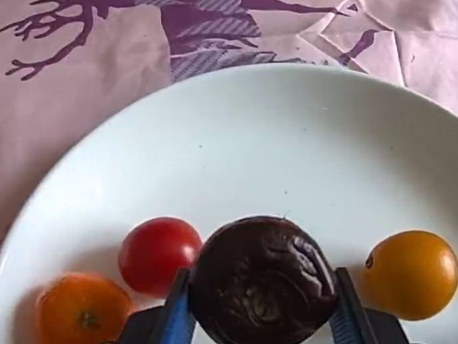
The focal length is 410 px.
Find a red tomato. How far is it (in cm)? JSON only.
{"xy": [166, 244], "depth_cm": 13.8}
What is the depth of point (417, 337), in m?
0.16
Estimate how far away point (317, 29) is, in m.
0.25
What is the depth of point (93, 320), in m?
0.12
